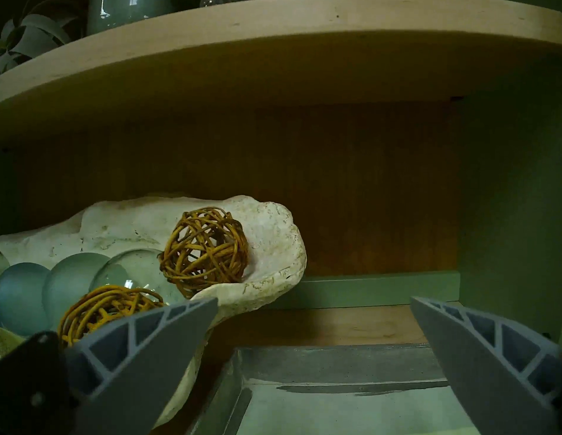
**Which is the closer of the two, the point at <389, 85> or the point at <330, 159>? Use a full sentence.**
In the comparison between the point at <389, 85> and the point at <330, 159>, the closer to the camera is the point at <389, 85>.

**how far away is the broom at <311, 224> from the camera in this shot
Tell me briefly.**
This photo doesn't show any broom.

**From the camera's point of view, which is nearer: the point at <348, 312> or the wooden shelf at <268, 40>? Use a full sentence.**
Between the wooden shelf at <268, 40> and the point at <348, 312>, the nearer to the camera turns out to be the wooden shelf at <268, 40>.

